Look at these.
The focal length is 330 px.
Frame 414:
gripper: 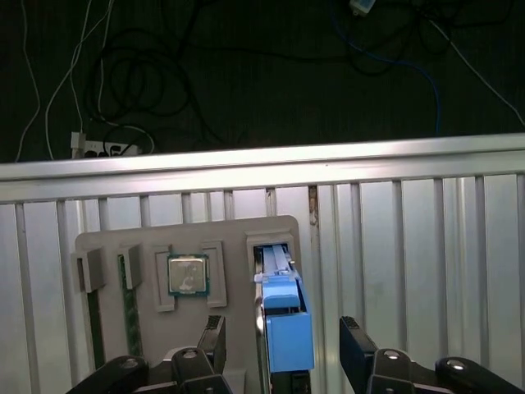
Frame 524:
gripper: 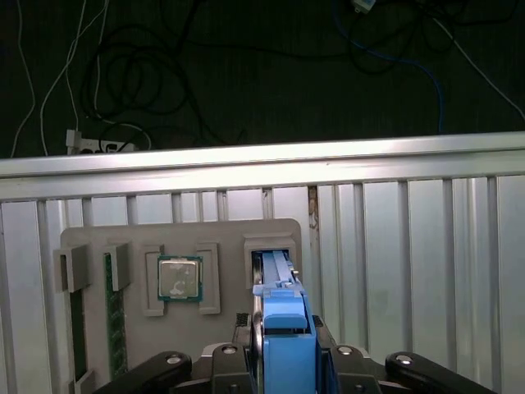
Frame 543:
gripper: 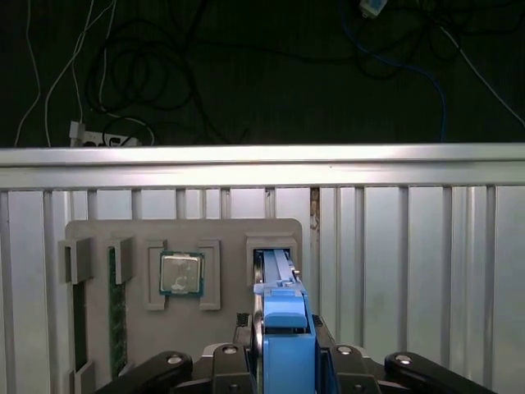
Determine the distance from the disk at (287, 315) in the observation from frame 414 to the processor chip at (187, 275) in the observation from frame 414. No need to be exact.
16 cm
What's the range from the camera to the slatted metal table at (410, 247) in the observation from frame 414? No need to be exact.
31 cm
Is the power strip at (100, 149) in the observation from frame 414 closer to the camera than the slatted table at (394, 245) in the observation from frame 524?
no
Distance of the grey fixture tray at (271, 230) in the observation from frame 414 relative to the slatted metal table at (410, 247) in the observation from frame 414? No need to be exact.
14 cm
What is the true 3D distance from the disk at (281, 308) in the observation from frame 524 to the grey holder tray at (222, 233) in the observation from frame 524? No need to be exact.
15 cm
